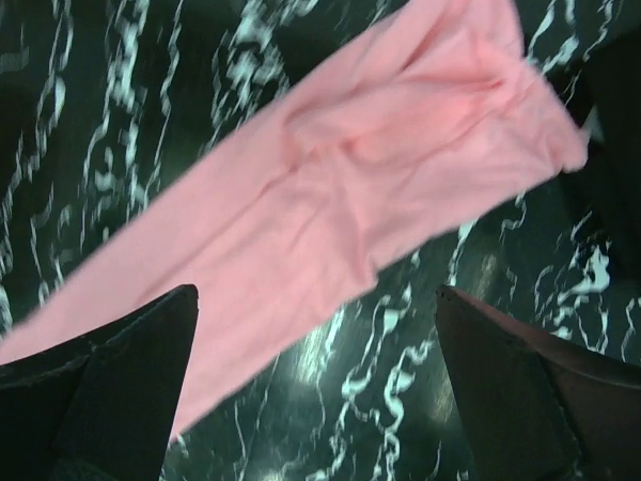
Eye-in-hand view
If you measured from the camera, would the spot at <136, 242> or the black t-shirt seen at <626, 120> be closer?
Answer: The closer one is the black t-shirt seen at <626, 120>.
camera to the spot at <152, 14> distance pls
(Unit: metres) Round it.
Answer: Its depth is about 0.34 m.
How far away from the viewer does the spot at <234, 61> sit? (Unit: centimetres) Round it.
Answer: Roughly 35 cm from the viewpoint.
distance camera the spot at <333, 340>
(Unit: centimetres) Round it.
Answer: Close to 39 cm.
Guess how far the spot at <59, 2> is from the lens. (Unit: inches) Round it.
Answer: About 13 in.
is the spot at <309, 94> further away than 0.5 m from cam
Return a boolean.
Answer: false
